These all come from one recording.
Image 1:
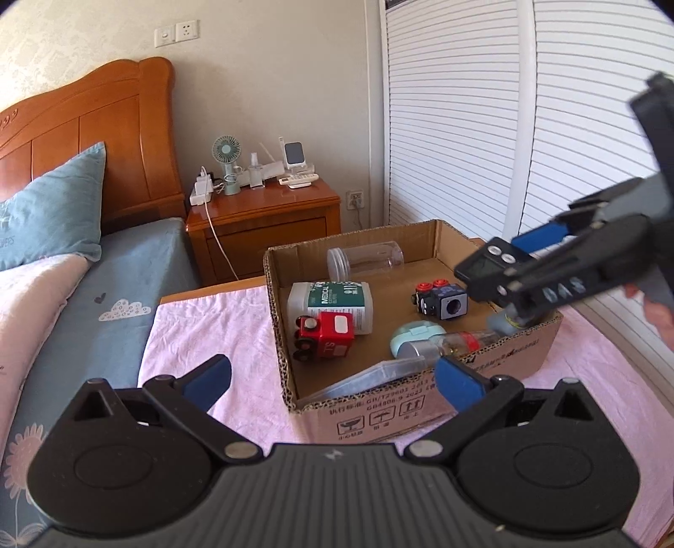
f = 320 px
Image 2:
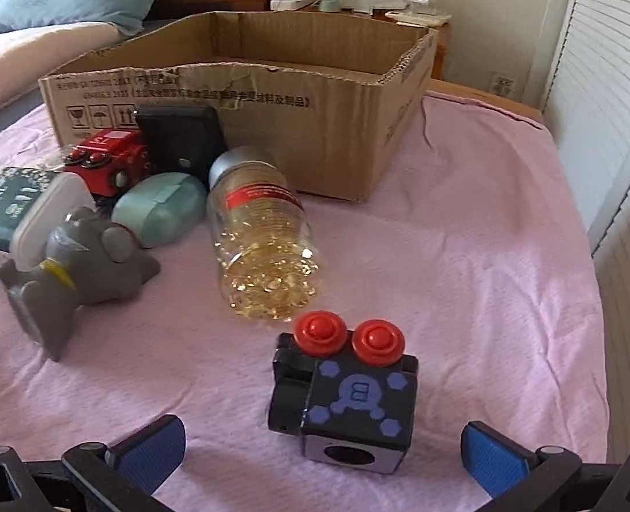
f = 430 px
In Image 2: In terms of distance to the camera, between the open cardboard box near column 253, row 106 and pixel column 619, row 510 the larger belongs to the open cardboard box near column 253, row 106.
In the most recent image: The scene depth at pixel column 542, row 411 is fifteen centimetres.
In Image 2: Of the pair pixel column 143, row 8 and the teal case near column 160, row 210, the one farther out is pixel column 143, row 8.
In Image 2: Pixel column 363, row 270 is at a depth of twenty-two centimetres.
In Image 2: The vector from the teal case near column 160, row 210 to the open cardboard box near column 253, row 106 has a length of eight centimetres.
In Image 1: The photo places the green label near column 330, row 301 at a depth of thirty centimetres.
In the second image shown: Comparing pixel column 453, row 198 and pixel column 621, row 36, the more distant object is pixel column 621, row 36.
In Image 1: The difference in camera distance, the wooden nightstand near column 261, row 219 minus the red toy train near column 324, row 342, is sixty-three centimetres.
